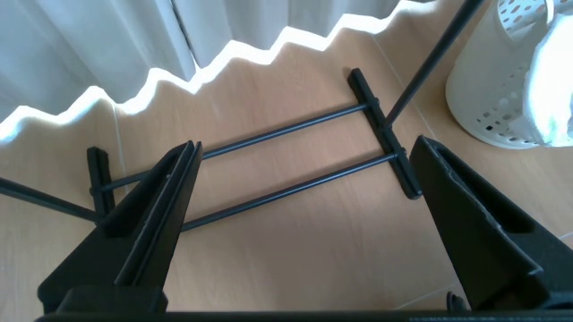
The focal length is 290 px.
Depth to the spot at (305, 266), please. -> 685 millimetres
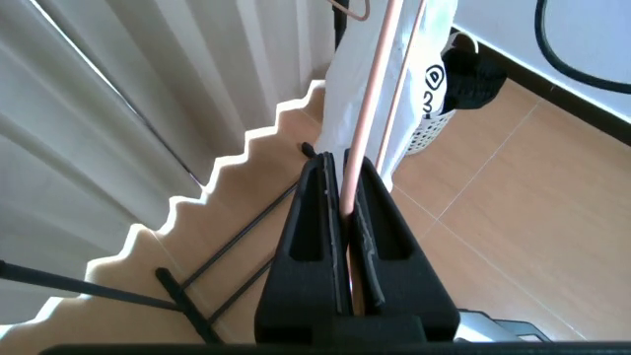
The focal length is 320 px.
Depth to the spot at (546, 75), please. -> 1413 millimetres
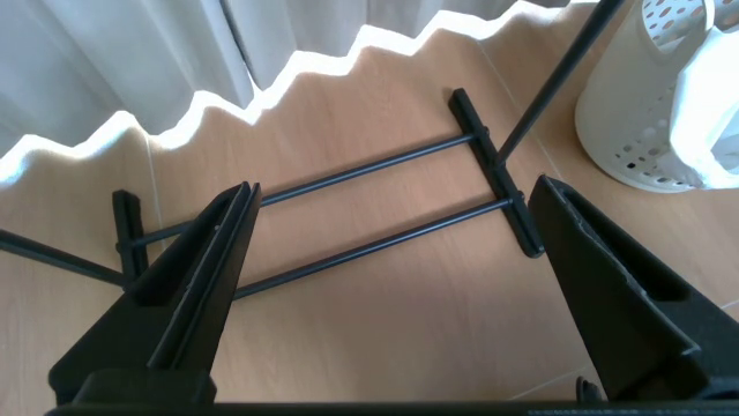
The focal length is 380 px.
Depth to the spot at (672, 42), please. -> 545 millimetres
